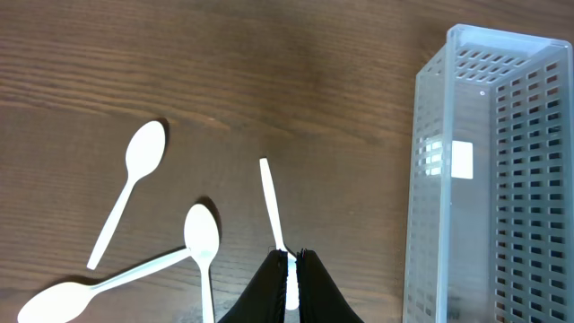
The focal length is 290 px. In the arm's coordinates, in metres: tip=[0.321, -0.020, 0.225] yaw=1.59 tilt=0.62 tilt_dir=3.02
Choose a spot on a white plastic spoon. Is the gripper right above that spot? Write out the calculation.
White plastic spoon: pixel (202, 233)
Going straight down, the gripper lands at: (265, 225)
Gap right in the image ≈ -0.068 m
Gap up in the image ≈ -0.009 m
Image right, in the arm's axes = (cos(yaw), sin(yaw)) = (cos(1.59), sin(1.59)) = (-0.019, 1.000)
Image up, in the arm's axes = (-sin(yaw), cos(yaw)) = (-1.000, -0.019)
Move = gap right · image right + gap up · image up = -0.068 · (-0.019, 1.000) + (-0.009) · (-1.000, -0.019) = (0.010, -0.068) m
Target = tip + move = (0.321, -0.020) + (0.010, -0.068) = (0.331, -0.088) m
Length of the move = √(0.010² + (-0.068)²) = 0.069 m
Lined up (within 0.02 m)? 0.069 ≥ 0.02, so no
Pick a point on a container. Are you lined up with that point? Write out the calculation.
Container: pixel (489, 268)
Going straight down, the gripper lands at: (265, 225)
Gap right in the image ≈ 0.264 m
Gap up in the image ≈ -0.048 m
Image right, in the arm's axes = (cos(yaw), sin(yaw)) = (cos(1.59), sin(1.59)) = (-0.019, 1.000)
Image up, in the arm's axes = (-sin(yaw), cos(yaw)) = (-1.000, -0.019)
Move = gap right · image right + gap up · image up = 0.264 · (-0.019, 1.000) + (-0.048) · (-1.000, -0.019) = (0.043, 0.265) m
Target = tip + move = (0.321, -0.020) + (0.043, 0.265) = (0.364, 0.245) m
Length of the move = √(0.043² + 0.265²) = 0.268 m
Lined up (within 0.02 m)? 0.268 ≥ 0.02, so no
